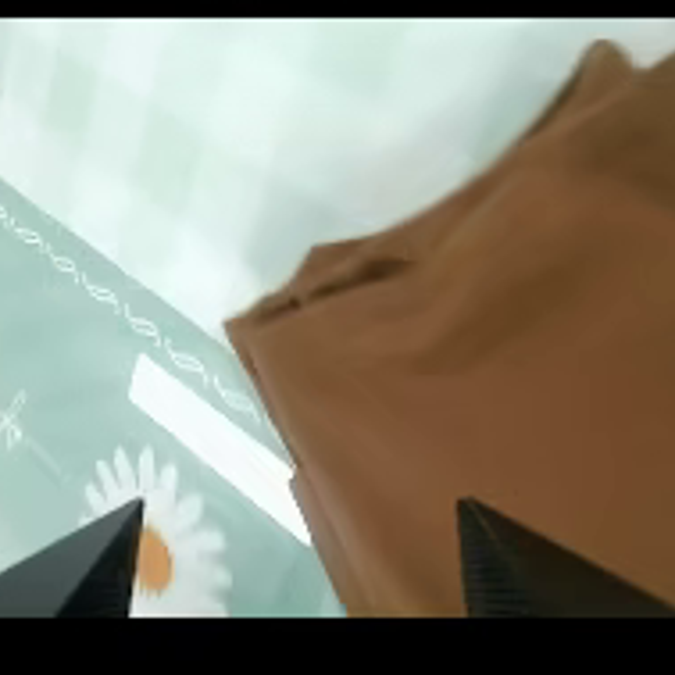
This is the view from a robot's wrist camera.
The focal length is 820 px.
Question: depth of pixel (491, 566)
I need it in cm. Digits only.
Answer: 17.3

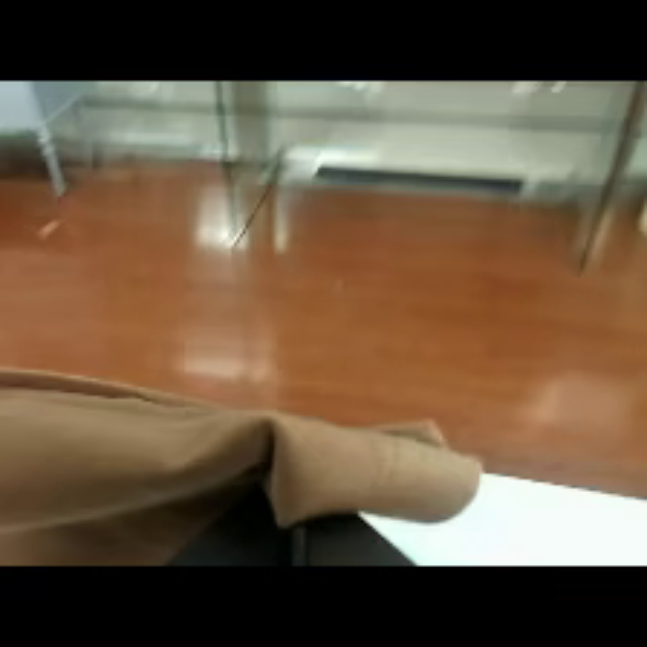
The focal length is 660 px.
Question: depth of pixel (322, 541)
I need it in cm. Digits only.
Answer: 14.6

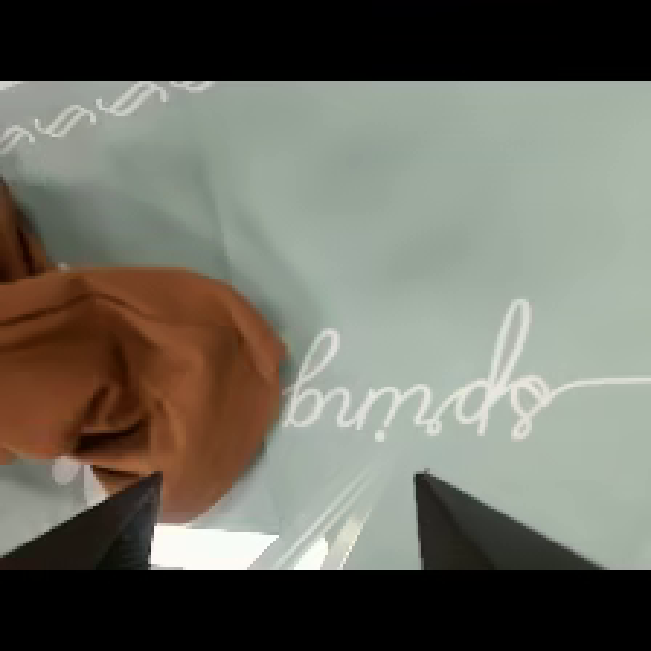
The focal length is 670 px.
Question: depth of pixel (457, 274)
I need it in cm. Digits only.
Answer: 21.4

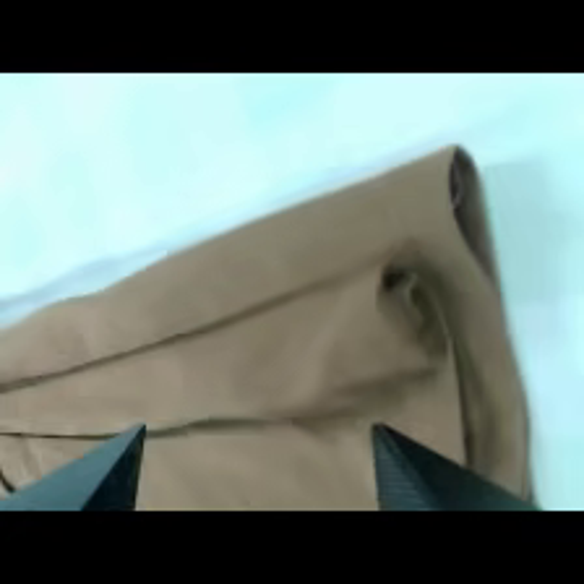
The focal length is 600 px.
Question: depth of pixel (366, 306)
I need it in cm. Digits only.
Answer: 20.7

